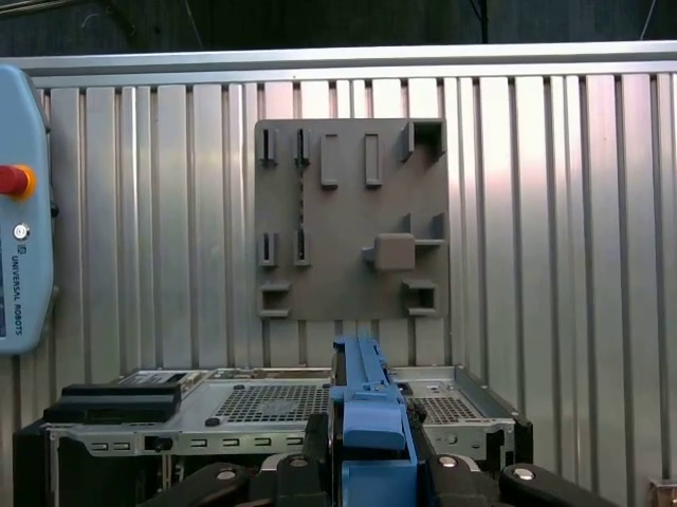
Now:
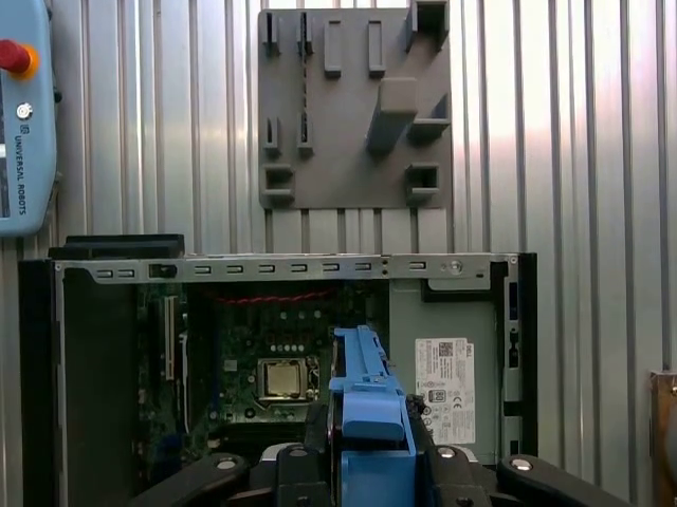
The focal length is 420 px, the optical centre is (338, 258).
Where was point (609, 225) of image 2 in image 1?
[607, 334]
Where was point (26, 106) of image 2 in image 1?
[24, 226]
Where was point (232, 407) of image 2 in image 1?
out of view
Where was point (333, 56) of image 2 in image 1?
[330, 169]
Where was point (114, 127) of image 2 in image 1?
[111, 237]
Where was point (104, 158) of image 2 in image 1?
[101, 268]
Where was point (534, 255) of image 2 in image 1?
[530, 426]
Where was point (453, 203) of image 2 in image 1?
[450, 313]
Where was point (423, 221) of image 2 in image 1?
[421, 329]
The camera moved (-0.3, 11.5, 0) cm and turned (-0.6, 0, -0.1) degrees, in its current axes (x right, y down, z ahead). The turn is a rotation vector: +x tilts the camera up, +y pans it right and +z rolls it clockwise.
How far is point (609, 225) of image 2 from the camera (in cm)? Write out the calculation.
Same point in image 1: (607, 334)
Lens distortion: small
Corrected for the turn = (607, 334) rotated by (0.6, 0, 0.1) degrees = (606, 330)
Shift in y = 330 - 225 = 105 px
Pixels from centre = 330 - 258 = 72 px
Depth = (focal length × move down - pixels from centre × move ahead) / shift = (420 × 11.5 - 72 × 0) / 105 = (4830 - 0) / 105 = 4830 / 105 = 46.0 cm
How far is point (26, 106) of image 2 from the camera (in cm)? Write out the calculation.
Same point in image 1: (24, 226)
Lens distortion: small
Corrected for the turn = (24, 226) rotated by (0.6, 0, 0.1) degrees = (24, 221)
Shift in y = 221 - 106 = 115 px
Pixels from centre = 221 - 258 = -37 px
Depth = (focal length × move down - pixels from centre × move ahead) / shift = (420 × 11.5 - (-37) × 0) / 115 = (4830 - 0) / 115 = 4830 / 115 = 42.0 cm
